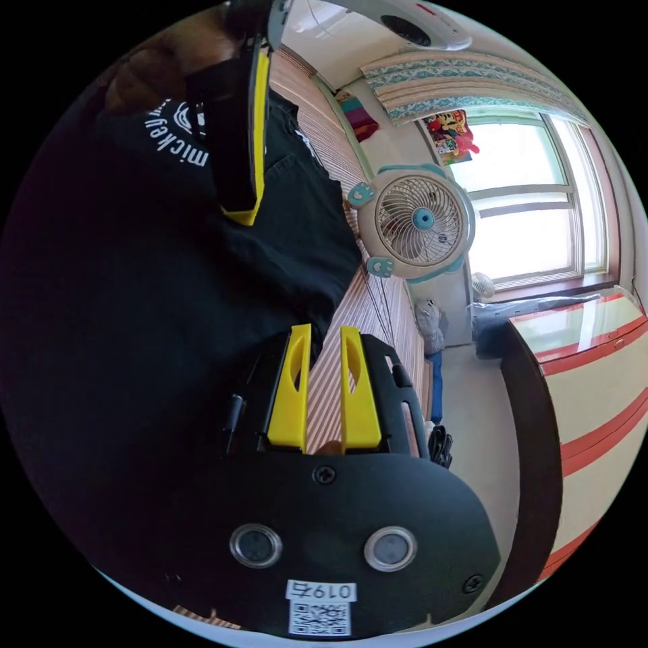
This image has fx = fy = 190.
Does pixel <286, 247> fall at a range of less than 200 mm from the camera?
No.
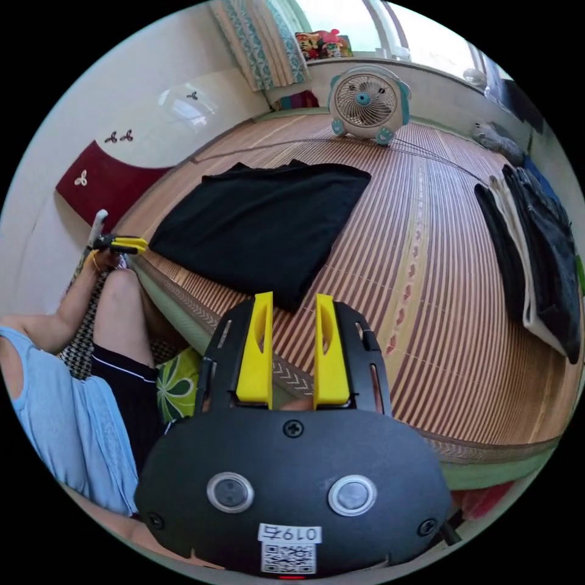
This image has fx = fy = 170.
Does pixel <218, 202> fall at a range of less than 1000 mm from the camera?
Yes.
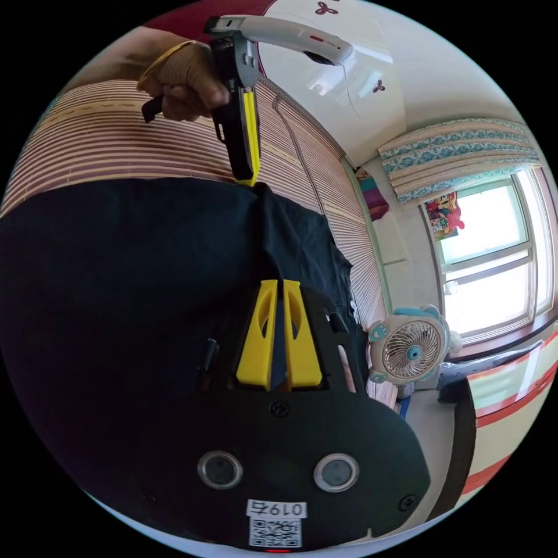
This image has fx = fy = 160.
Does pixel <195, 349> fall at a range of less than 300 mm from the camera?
Yes.
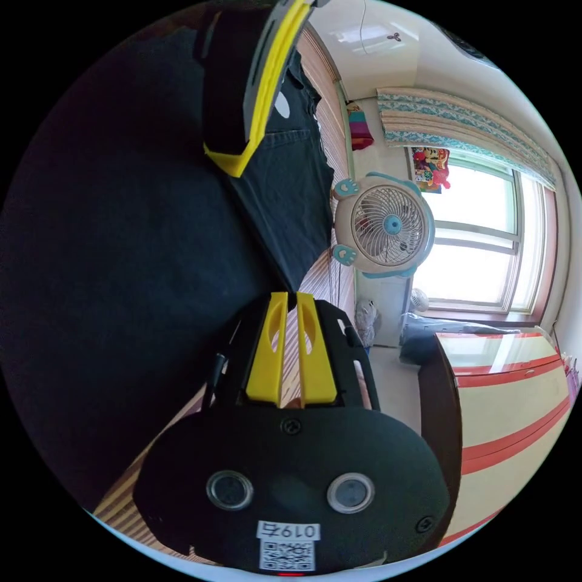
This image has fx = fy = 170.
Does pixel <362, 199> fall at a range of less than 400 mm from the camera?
No.
